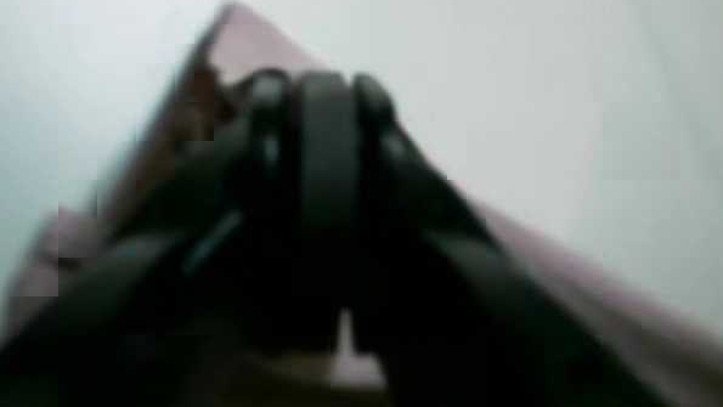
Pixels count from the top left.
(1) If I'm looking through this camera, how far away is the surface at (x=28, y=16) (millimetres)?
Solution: 193 mm.
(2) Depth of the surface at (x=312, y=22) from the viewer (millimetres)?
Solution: 244 mm.
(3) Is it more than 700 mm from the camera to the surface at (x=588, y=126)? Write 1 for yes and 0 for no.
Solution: 0
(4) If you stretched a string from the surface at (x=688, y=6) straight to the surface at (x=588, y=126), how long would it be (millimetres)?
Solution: 111 mm.
